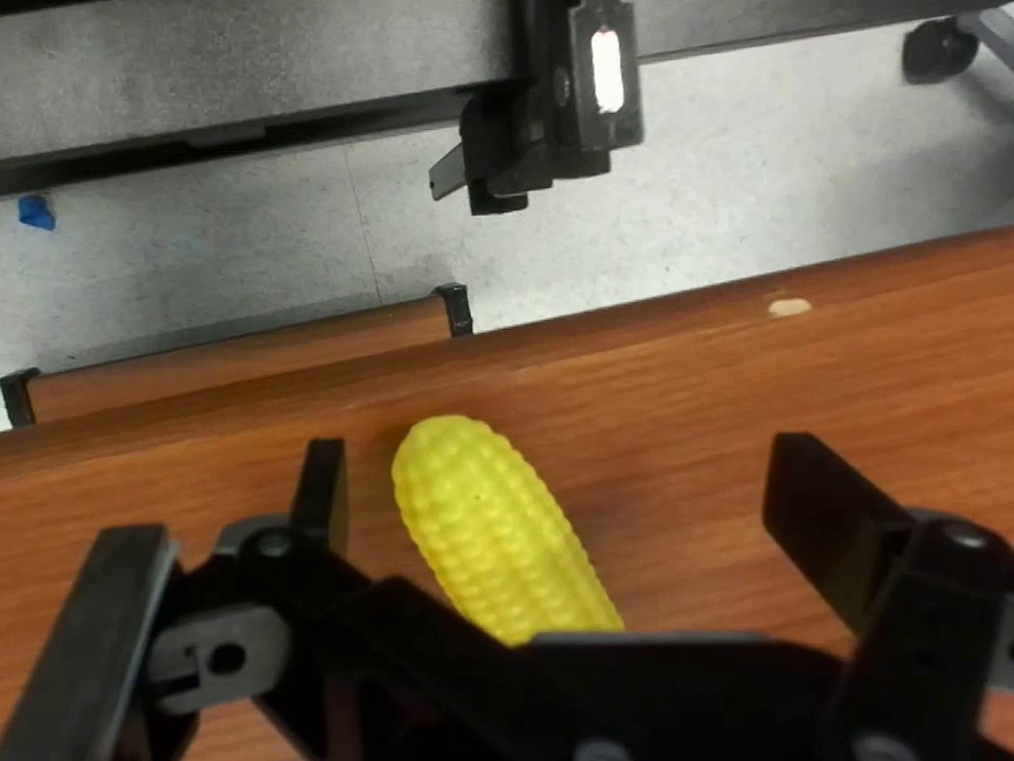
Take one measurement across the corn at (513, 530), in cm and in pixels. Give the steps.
Physical size ≈ 3.5 cm
Edge pixels: (436, 579), (558, 503)
Size in the image = sqrt((558 - 436)^2 + (579 - 503)^2) = 144 px
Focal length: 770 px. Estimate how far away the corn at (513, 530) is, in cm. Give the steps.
Depth = focal length * physical size / size in the image = 770 * 3.5 / 144 = 18.7 cm
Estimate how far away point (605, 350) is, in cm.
20.8
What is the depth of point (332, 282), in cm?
105.2
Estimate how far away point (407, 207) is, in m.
1.045
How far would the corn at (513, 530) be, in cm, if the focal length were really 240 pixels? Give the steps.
Depth = focal length * physical size / size in the image = 240 * 3.5 / 144 = 5.8 cm
